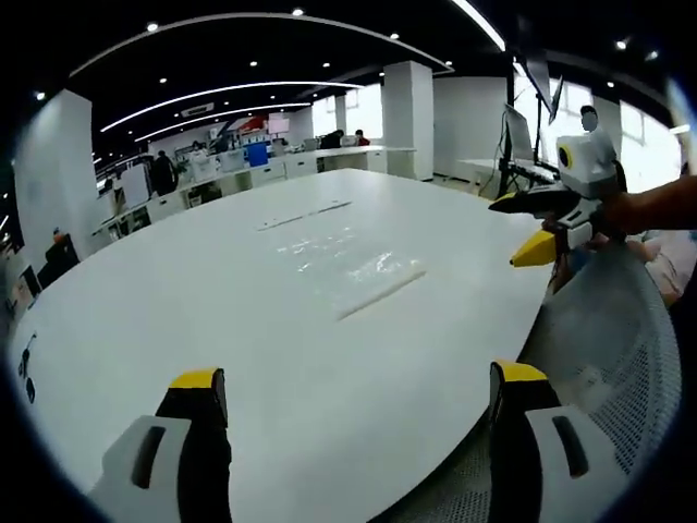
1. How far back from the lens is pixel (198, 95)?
Around 129.1 in
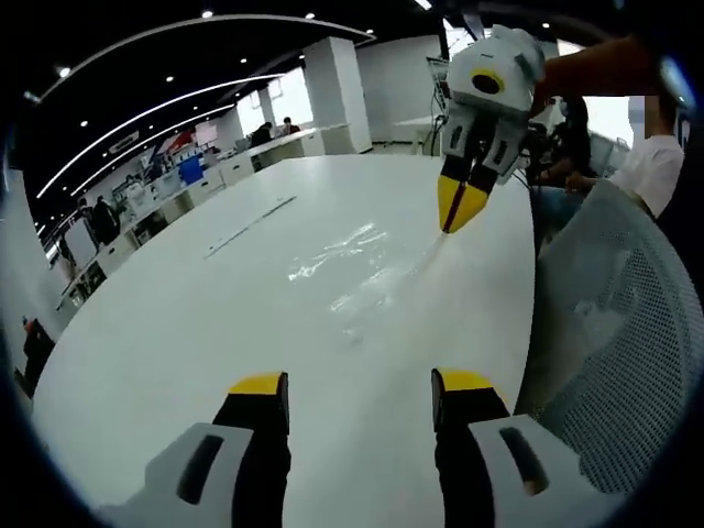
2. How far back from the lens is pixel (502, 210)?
Around 15.7 in
